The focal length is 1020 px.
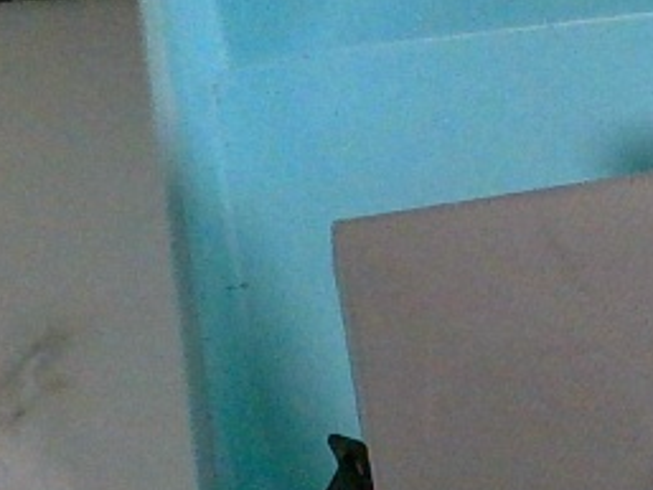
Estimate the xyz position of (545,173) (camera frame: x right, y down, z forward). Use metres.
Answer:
(0.066, -0.021, 0.304)

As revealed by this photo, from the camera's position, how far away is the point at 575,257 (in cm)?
9.2

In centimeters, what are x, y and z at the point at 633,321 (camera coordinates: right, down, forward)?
(2.8, 0.7, 9.0)

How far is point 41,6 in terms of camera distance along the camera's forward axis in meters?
0.331

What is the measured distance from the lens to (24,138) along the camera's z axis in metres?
0.309

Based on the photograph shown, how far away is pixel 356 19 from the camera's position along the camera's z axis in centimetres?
30.8

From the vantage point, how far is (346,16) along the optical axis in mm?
306

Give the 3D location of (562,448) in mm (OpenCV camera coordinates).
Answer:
(21, 18, 87)

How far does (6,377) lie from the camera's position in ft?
0.907

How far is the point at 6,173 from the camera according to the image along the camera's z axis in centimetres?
30.4

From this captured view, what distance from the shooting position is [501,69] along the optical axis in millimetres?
320

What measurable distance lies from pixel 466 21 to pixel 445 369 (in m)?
0.247

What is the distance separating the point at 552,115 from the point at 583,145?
0.045 feet

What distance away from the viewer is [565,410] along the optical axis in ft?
0.289
